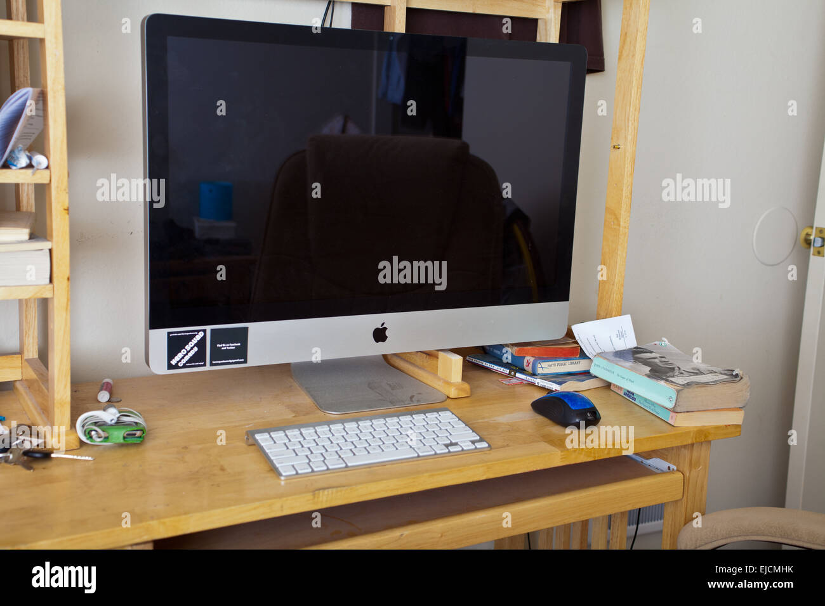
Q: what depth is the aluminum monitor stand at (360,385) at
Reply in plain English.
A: Somewhere near 1.59 meters.
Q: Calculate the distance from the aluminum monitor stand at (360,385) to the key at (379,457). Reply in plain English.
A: About 0.25 meters apart.
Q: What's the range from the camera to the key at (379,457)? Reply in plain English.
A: The camera is 1.35 meters from the key at (379,457).
